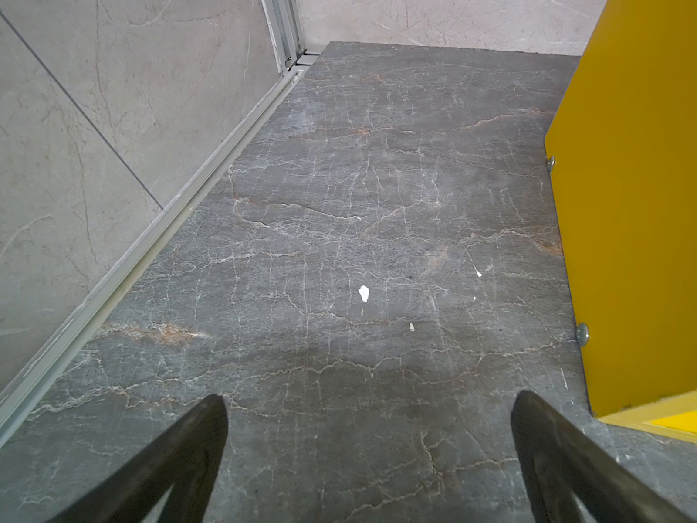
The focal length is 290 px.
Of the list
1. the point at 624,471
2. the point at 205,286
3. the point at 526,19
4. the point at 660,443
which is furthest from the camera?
the point at 526,19

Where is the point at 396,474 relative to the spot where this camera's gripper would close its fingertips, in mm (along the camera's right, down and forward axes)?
(15, 40, 34)

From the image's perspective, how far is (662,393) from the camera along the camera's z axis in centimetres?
9.4

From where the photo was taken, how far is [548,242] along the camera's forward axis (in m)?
0.180

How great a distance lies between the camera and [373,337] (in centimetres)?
16.3

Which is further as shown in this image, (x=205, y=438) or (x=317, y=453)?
(x=317, y=453)

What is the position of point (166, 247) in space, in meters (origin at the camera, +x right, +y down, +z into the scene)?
(-0.128, -0.010, 0.218)

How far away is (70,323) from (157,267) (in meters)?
0.109

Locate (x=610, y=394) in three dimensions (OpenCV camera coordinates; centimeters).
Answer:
(11.3, 5.3, 11.9)

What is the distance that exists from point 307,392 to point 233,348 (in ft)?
0.165

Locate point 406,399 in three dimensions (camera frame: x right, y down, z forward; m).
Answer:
(0.029, 0.063, 0.145)

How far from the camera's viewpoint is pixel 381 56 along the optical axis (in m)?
0.343

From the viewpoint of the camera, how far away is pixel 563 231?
0.177 metres

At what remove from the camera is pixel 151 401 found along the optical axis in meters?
0.162

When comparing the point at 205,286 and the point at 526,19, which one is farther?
the point at 526,19

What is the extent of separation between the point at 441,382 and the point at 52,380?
211mm

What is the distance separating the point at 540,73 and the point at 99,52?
1.313ft

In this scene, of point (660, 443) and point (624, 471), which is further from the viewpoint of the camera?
point (660, 443)

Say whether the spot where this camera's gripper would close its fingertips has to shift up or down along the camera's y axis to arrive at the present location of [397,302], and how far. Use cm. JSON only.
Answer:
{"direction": "up", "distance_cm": 2.5}

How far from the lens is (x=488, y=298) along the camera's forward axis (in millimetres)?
165

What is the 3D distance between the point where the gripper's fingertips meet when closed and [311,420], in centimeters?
6.1

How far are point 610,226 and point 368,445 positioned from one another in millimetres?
152

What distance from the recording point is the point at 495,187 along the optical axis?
0.210 m

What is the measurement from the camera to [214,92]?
13.07 inches

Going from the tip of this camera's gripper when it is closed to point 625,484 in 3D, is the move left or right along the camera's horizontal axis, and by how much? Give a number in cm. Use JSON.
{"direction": "right", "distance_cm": 5.0}

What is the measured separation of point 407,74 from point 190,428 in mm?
349

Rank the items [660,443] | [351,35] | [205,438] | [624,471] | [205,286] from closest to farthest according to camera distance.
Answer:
[624,471]
[205,438]
[660,443]
[205,286]
[351,35]
